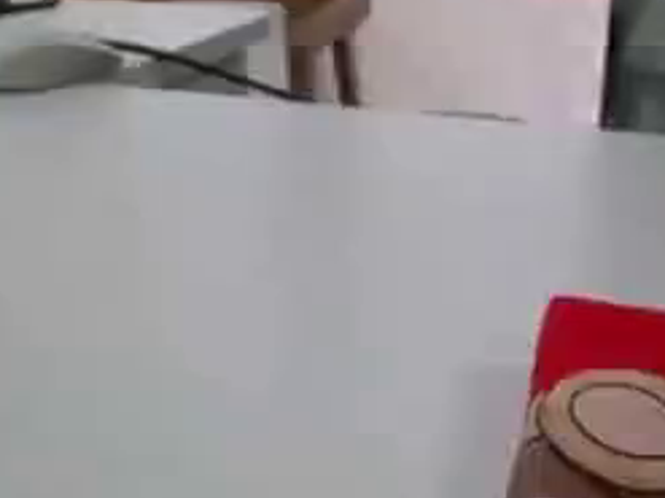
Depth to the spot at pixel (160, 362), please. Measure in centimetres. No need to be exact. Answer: around 32 cm
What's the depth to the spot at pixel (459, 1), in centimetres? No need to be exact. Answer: around 187 cm
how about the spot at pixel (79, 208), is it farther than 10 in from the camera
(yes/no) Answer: yes
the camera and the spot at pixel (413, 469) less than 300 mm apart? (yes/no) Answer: yes
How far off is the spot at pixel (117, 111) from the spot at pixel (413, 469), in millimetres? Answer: around 430 mm
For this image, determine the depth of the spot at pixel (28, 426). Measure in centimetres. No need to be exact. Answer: around 29 cm
